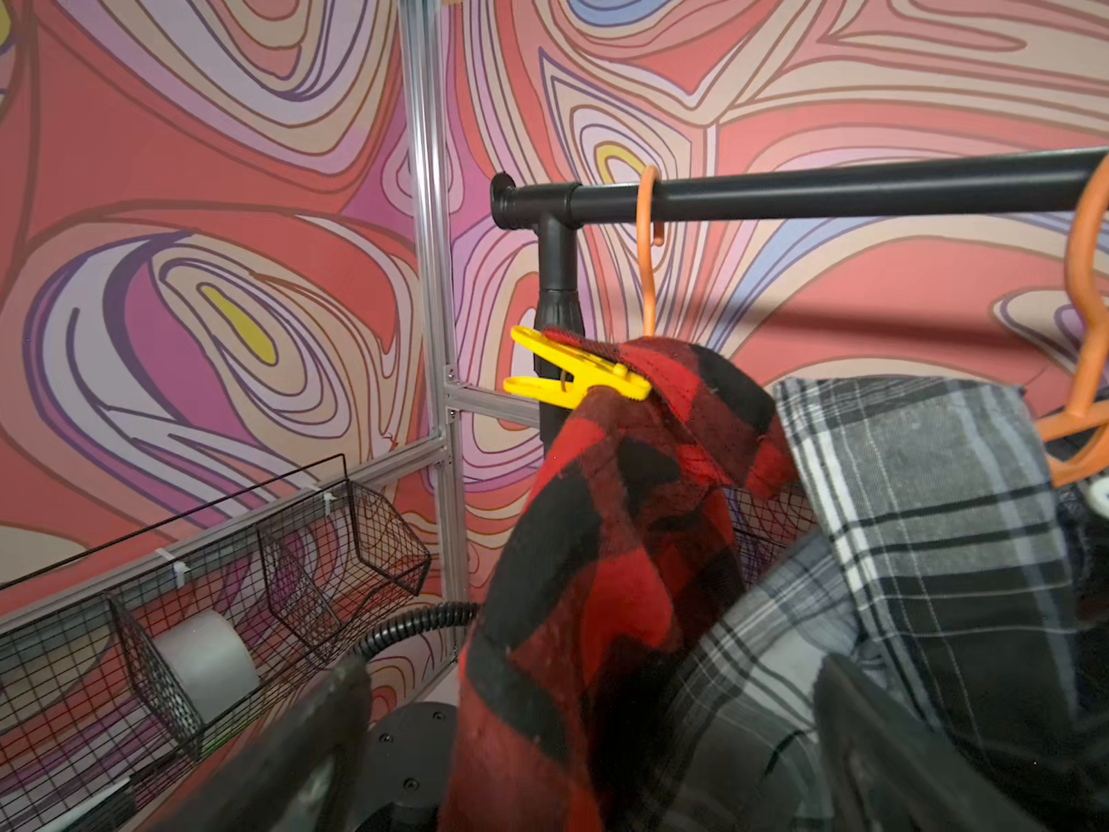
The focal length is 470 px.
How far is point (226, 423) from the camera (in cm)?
50.5
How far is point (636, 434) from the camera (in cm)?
17.5
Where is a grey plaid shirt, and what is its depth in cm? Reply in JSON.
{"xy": [954, 561], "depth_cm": 13.8}
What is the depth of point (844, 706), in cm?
8.5
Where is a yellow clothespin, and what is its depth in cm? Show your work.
Pixel: (594, 371)
Edge pixels: (567, 408), (583, 351)
Span in pixels = sqrt((583 - 567)^2 + (408 - 351)^2) = 59 px
Physical span: about 2.2 cm
Depth = focal length * physical span / span in pixels = 470 * 2.2 / 59 = 17.5 cm
